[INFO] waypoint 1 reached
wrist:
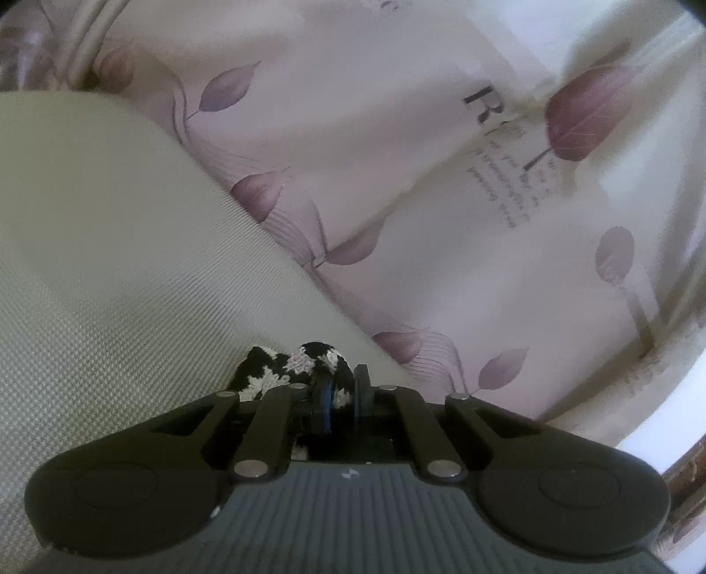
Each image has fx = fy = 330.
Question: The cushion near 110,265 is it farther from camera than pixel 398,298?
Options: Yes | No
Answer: No

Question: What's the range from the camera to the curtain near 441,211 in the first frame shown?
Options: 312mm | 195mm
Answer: 312mm

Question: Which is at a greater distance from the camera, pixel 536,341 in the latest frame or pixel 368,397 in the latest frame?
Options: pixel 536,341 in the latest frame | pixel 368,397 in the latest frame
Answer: pixel 536,341 in the latest frame

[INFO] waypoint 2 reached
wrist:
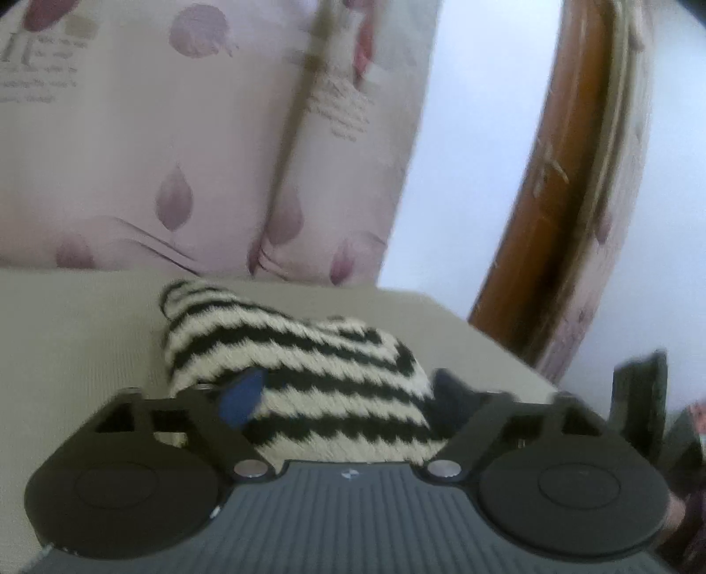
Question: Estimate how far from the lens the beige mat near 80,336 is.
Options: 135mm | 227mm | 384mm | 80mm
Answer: 227mm

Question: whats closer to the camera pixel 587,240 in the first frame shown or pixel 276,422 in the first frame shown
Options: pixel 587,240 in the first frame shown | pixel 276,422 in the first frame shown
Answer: pixel 276,422 in the first frame shown

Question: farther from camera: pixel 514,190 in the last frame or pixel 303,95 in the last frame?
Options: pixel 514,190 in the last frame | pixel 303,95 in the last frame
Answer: pixel 514,190 in the last frame

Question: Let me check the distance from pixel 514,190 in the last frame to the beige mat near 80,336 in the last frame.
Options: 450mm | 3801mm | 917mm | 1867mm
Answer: 917mm

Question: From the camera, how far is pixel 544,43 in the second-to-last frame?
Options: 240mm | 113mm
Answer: 240mm

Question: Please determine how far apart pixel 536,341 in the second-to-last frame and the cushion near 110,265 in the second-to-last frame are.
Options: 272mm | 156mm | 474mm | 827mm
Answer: 474mm

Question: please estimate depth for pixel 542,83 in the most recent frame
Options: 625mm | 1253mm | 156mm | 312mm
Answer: 625mm

